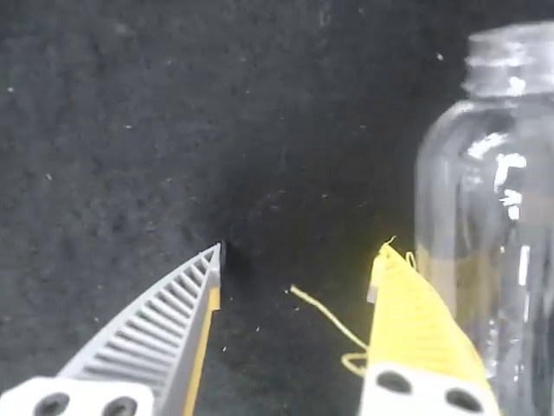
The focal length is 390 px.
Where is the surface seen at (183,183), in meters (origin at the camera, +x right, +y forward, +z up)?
(-0.027, 0.128, 0.007)

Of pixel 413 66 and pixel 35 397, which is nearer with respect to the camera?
pixel 35 397

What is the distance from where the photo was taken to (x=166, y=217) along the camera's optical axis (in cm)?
13.1

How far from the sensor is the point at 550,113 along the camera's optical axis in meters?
0.114

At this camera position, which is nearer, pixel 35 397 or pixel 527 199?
pixel 35 397

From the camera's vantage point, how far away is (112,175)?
0.127 metres

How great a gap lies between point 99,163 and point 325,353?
0.102 metres

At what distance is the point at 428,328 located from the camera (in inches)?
3.61

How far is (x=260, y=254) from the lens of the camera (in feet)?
0.441

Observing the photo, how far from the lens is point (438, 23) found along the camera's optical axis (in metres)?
0.118

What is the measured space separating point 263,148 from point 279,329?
65mm

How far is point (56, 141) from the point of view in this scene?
0.409ft

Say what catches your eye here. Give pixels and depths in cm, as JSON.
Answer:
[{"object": "open bottle", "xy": [485, 199], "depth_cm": 11.4}]

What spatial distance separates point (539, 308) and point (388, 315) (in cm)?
5.6

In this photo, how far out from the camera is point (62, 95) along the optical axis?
12.1cm

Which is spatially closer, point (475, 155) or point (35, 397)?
point (35, 397)

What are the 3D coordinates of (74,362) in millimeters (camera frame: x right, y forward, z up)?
(-40, 83, -33)

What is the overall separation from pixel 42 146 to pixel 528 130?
14.7 centimetres
